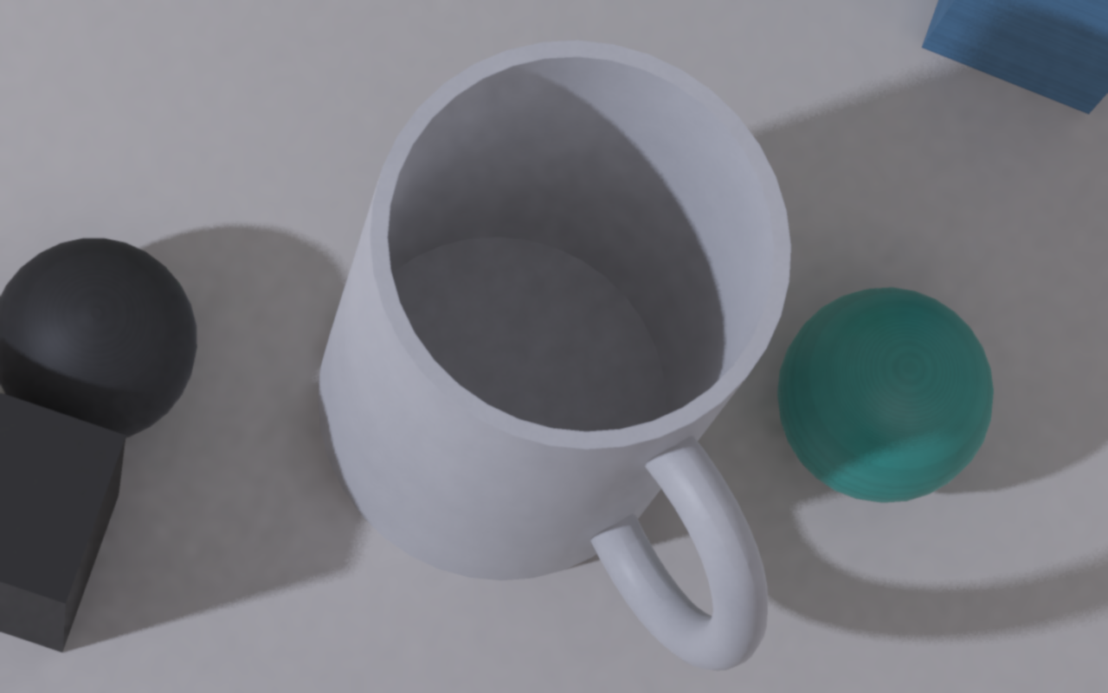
Report the depth value at the ball at column 885, row 395.

28.0in.

What's the minimum gripper opening that fits around the ball at column 885, row 395?

1.7in.

Where along the depth axis is the mug, counting from the camera?

29.3in.

